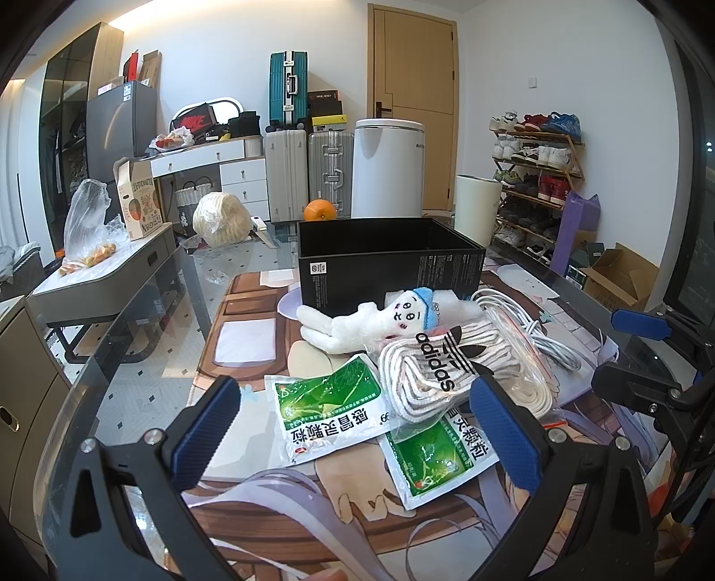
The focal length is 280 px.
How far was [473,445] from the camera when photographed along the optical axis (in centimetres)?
13.3

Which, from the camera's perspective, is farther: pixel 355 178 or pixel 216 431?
pixel 355 178

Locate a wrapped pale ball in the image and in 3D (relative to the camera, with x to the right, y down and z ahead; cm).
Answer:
(221, 219), at (-23.7, -13.6, 43.1)

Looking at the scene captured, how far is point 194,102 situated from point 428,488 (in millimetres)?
2688

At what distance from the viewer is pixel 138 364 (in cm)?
19.7

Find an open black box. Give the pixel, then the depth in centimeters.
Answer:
(389, 264), 22.8 centimeters

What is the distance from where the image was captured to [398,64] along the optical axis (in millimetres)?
1807

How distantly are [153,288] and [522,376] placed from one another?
458 mm

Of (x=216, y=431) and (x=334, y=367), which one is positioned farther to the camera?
(x=334, y=367)

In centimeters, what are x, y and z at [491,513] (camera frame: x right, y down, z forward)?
(7.5, 12.0, 10.2)

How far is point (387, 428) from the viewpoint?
0.15 meters

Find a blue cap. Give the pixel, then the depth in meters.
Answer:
[427,299], 0.203 meters

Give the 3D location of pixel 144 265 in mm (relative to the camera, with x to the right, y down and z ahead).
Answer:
(-792, -117, 797)

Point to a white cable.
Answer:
(531, 330)

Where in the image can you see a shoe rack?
[536,170]

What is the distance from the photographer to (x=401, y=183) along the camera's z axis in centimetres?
46.0

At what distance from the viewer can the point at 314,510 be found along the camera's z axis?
112 millimetres

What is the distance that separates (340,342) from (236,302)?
0.15 m

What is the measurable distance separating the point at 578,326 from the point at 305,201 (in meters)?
1.91

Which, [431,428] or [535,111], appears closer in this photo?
[431,428]

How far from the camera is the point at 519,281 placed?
0.35 m

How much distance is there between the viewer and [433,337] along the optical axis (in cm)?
17.2
